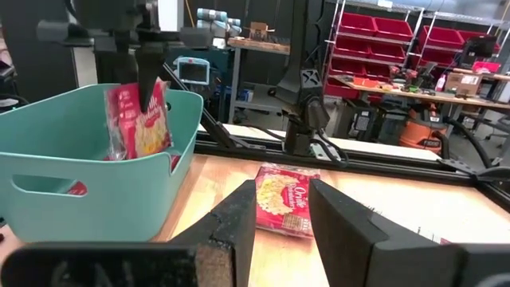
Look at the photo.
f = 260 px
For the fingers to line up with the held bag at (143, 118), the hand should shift 6 in left.
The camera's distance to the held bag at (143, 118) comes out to 12 in.
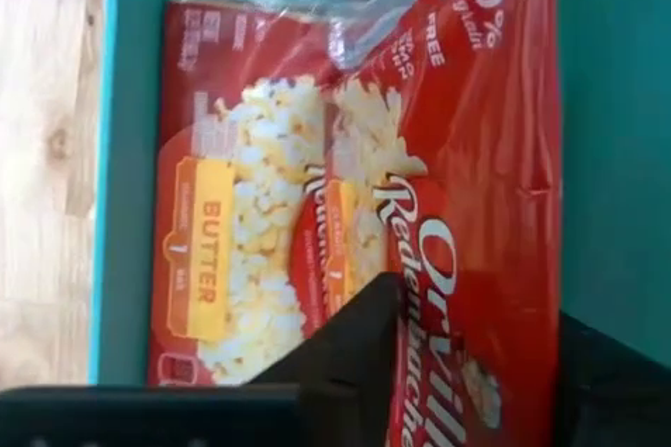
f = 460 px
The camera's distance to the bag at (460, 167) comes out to 3 in.
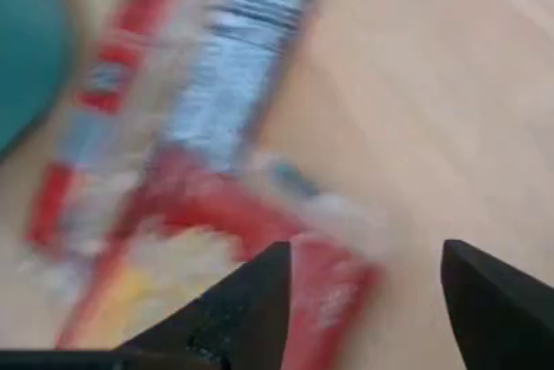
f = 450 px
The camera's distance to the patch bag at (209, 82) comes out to 7 in.
